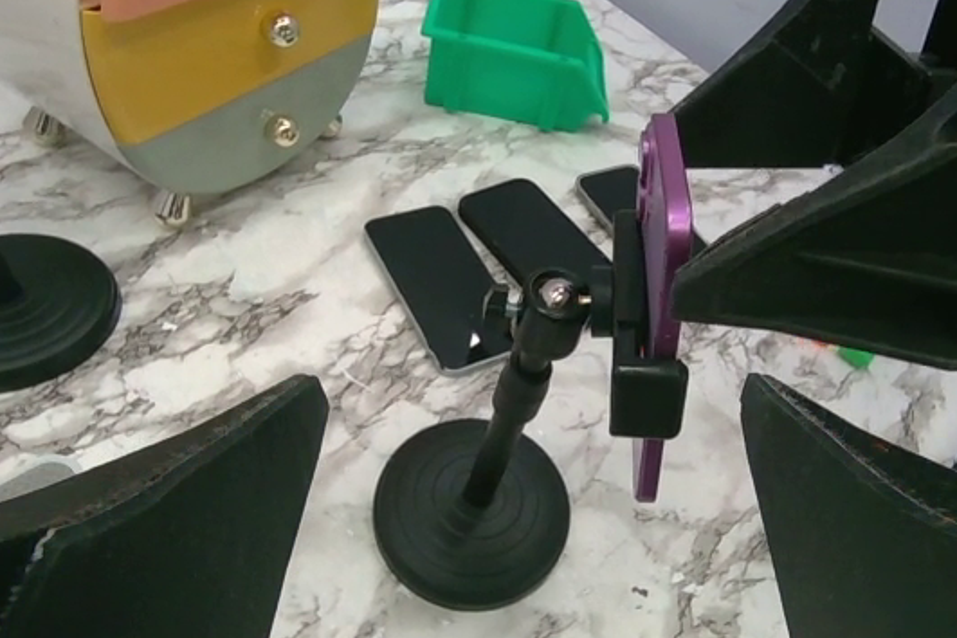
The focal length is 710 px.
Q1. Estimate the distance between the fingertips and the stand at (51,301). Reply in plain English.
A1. The distance from the fingertips to the stand at (51,301) is 39.6 centimetres.

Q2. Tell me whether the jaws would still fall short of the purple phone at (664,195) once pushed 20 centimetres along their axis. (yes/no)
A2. no

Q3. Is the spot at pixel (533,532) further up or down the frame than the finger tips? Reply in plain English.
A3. In the frame, the spot at pixel (533,532) appears further down.

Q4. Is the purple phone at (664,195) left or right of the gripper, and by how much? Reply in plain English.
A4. The left/right displacement of the purple phone at (664,195) relative to the tool tip is 3.5 centimetres right.

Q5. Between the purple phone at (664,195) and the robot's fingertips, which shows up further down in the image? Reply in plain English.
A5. The robot's fingertips are further down in the image.

